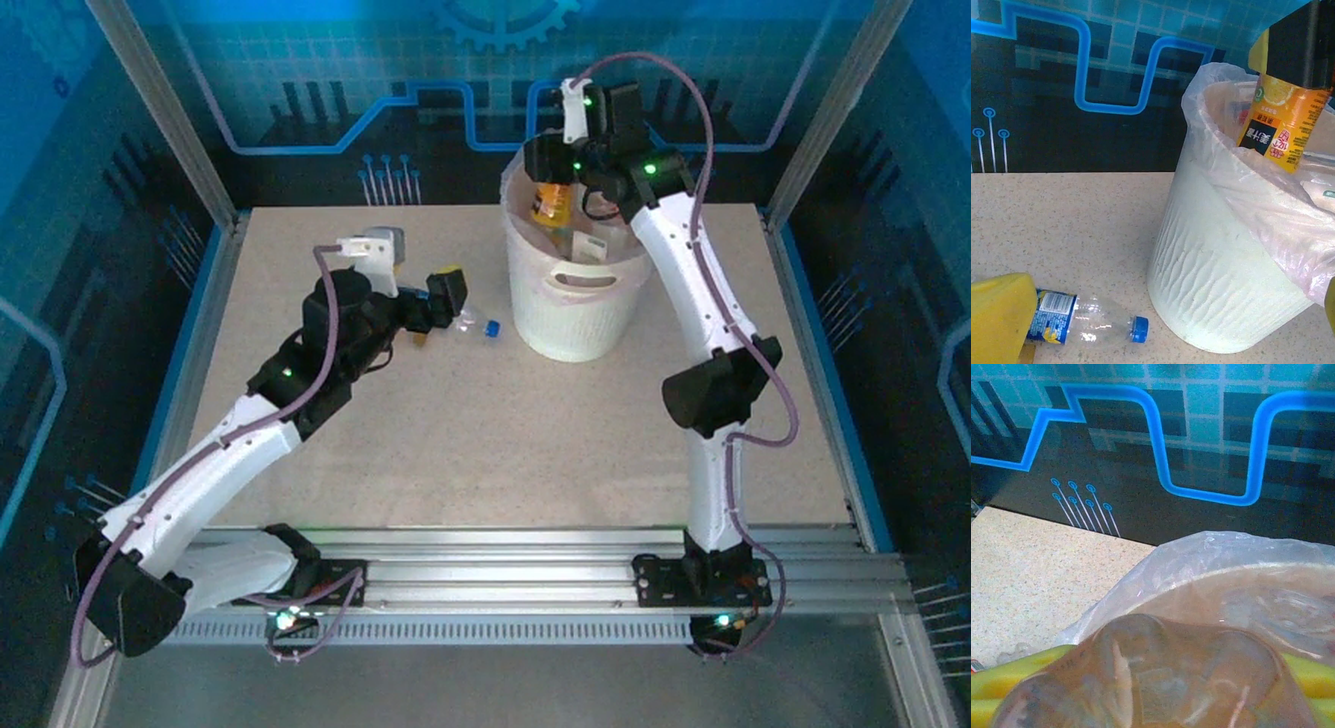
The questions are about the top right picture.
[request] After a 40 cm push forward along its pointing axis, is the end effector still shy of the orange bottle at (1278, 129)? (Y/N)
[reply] N
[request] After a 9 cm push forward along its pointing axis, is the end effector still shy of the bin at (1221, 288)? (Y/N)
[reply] Y
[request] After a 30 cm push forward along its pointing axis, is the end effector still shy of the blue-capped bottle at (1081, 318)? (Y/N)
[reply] N
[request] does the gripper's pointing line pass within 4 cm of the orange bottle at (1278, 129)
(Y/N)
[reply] N
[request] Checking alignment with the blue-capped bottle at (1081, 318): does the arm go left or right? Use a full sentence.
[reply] Measured against the claw, the blue-capped bottle at (1081, 318) lies left.
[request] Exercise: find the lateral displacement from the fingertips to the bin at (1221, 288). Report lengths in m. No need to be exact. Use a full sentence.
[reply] The arm's lateral step to align the jaws with the bin at (1221, 288) is 0.04 m right.
